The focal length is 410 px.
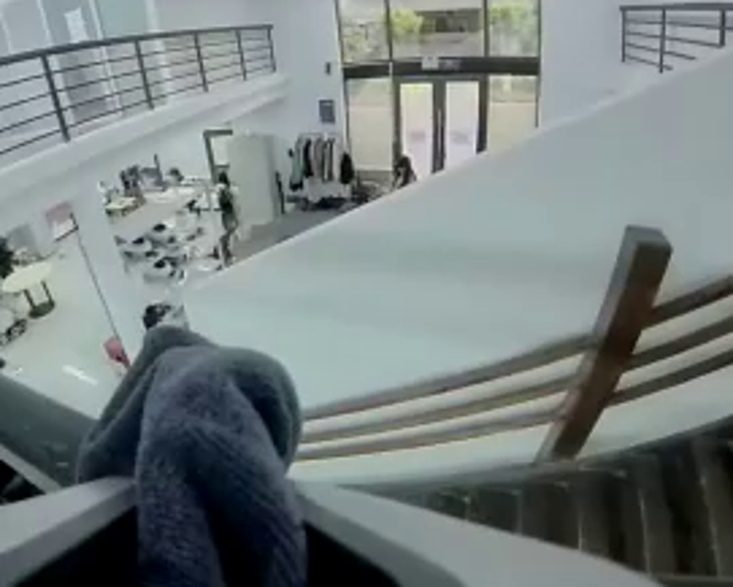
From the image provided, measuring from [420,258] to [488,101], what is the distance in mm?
6435

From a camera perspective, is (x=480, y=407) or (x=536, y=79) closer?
(x=480, y=407)

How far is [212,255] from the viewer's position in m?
5.844

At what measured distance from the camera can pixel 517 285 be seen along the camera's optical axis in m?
1.692

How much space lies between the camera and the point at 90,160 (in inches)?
116.13

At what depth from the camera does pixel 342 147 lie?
296.74 inches

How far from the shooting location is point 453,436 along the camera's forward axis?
2.162 metres

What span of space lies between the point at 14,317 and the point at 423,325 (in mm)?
7133

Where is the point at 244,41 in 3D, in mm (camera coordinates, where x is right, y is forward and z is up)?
(-1787, 6013, 4243)

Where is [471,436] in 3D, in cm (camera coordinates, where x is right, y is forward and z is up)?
(55.5, 212.6, -71.5)

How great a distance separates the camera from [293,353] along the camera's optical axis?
7.155 feet

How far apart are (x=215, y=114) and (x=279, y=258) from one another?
3999 millimetres

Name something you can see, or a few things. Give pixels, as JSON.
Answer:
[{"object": "wooden stair rail", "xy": [615, 325]}, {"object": "cloth", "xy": [212, 407]}]

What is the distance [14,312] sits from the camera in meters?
5.437

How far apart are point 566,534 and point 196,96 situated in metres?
5.446

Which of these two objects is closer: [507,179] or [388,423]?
[507,179]

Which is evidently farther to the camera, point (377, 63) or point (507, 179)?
point (377, 63)

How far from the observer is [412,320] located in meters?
1.898
